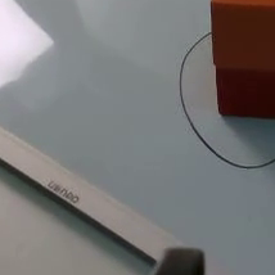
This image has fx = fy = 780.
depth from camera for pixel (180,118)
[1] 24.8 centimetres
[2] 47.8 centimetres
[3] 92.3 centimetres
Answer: 2
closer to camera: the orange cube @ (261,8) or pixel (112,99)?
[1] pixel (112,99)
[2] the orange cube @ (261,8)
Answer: 2
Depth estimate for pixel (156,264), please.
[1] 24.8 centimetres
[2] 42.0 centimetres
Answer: 2
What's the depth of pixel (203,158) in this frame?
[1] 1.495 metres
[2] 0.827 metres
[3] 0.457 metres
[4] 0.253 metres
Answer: 3
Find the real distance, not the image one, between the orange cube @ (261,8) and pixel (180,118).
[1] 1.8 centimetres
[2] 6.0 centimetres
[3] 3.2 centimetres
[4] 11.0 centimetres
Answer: 4
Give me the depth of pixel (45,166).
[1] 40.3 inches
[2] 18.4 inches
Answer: 2
